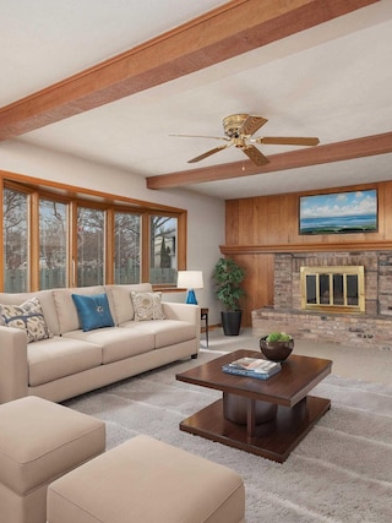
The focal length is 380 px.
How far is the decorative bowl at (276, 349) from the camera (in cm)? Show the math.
Edge pixels: (259, 345), (294, 345)
Real span ≈ 26.9 cm
Apparent span = 294 - 259 = 35 px
Distance = focal length · real span / apparent span = 380 · 26.9 / 35 = 292.1 cm
